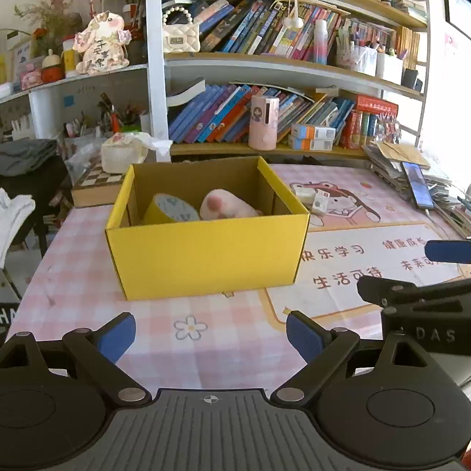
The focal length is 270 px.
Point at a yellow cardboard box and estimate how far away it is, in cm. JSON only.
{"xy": [211, 250], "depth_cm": 32.0}
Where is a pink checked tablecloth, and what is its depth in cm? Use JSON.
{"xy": [81, 275], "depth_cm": 39.3}
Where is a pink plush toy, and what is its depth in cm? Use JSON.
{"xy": [229, 208], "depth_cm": 42.3}
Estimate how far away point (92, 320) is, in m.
0.326
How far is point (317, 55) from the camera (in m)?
0.627
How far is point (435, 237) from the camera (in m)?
0.483
